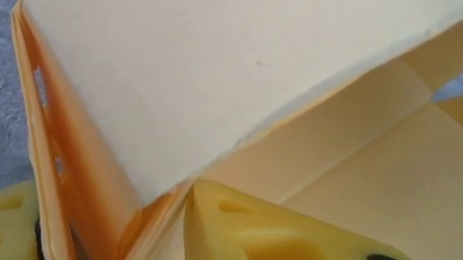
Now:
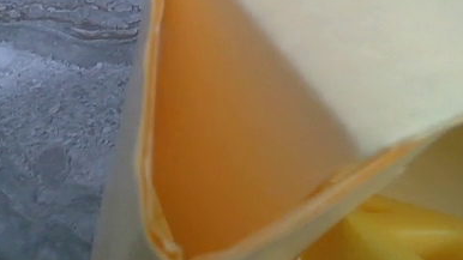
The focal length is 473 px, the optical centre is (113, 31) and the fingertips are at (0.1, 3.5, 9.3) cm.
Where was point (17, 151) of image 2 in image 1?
out of view
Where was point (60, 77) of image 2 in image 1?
[6, 54]
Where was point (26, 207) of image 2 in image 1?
out of view
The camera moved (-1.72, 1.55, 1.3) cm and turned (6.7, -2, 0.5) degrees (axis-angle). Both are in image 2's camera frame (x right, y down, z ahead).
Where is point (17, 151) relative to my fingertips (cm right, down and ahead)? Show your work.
Match in image 1: out of view, so can't triangulate
Depth ≈ 15.5 cm
Right of the camera = (x - centre x) × depth / focal length = (17 - 113) × 15.5 / 473 = -3.1 cm
Down from the camera = (y - centre y) × depth / focal length = (151 - 31) × 15.5 / 473 = 3.9 cm
Offset = (right, down, depth) - fingertips = (-3.1, 3.9, 15.5) - (0.1, 3.5, 9.3) = (-3.2, 0.4, 6.2) cm
Would the fingertips close on that exact spot? no
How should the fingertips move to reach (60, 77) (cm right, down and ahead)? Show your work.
Match in image 1: (6, 54)
Lens distortion: small
With the camera's turn undone = (6, 54) rotated by (-6.7, 2, -0.5) degrees = (22, 111)
Shift in x = 22 - 60 = -38 px
Pixels from centre = 22 - 113 = -91 px
Depth = (focal length × move right - pixels from centre × move ahead) / shift = (473 × (-1.72) - (-91) × 1.3) / (-38) = (-813.56 - (-118.3)) / (-38) = -695.26 / (-38) = 18.3 cm
Right of the camera = (x - centre x) × depth / focal length = (60 - 113) × 18.3 / 473 = -2.1 cm
Down from the camera = (y - centre y) × depth / focal length = (77 - 31) × 18.3 / 473 = 1.8 cm
Offset = (right, down, depth) - fingertips = (-2.1, 1.8, 18.3) - (0.1, 3.5, 9.3) = (-2.2, -1.7, 9.0) cm
Would the fingertips close on that exact spot? no
